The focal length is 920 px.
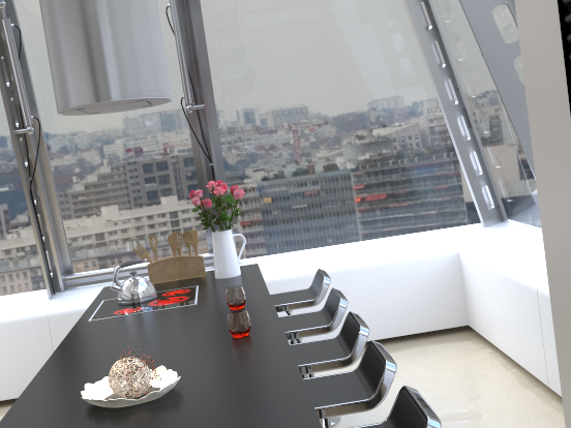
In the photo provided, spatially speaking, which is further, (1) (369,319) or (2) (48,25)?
(1) (369,319)

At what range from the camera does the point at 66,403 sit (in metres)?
3.15

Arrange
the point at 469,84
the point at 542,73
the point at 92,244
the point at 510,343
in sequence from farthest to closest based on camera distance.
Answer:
the point at 92,244 > the point at 469,84 > the point at 510,343 > the point at 542,73

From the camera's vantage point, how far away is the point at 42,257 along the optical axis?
6.76 m

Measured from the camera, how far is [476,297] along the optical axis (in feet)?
21.4

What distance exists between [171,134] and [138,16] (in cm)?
230

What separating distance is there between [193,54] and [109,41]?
2228mm

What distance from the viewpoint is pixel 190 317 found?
4422 mm

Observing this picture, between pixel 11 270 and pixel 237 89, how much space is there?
2226mm

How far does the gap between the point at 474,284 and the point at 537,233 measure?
574 millimetres

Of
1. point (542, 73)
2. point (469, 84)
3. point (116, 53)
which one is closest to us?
point (542, 73)

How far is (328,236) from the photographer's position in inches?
286

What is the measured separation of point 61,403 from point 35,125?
3.89m

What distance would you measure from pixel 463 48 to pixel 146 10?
2.58 meters

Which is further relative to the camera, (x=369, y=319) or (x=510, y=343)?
(x=369, y=319)

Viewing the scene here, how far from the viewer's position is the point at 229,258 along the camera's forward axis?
5.55 metres

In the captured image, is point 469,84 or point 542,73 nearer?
point 542,73

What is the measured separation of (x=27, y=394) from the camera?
3.37m

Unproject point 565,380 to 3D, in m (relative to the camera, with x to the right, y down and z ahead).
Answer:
(0.55, 0.33, 1.78)

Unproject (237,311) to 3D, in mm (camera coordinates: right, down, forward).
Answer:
(-202, 412, 3873)

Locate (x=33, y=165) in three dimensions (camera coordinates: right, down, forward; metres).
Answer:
(-1.80, -0.34, 6.59)

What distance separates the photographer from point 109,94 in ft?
14.6

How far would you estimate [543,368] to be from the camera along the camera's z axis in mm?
5175
